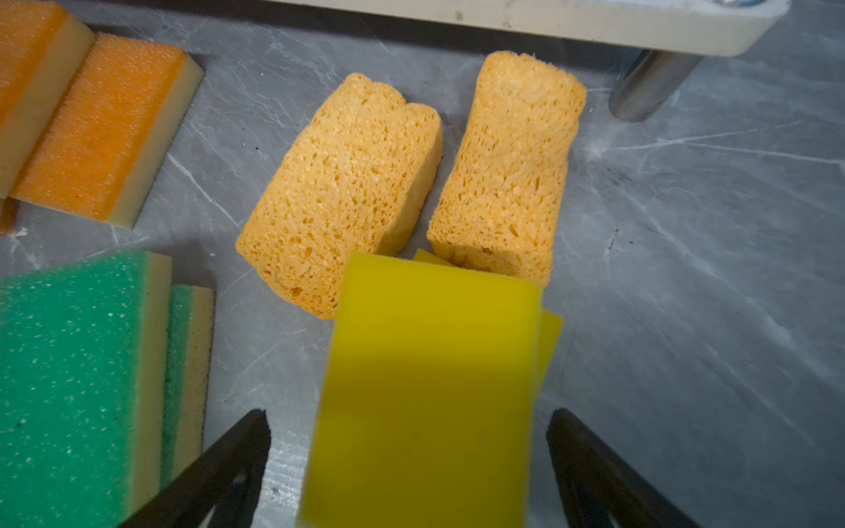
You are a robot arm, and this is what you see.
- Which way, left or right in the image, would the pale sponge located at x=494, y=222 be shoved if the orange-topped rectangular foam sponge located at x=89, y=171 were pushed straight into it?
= right
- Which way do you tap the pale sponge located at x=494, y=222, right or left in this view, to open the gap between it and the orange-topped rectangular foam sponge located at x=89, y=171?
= right
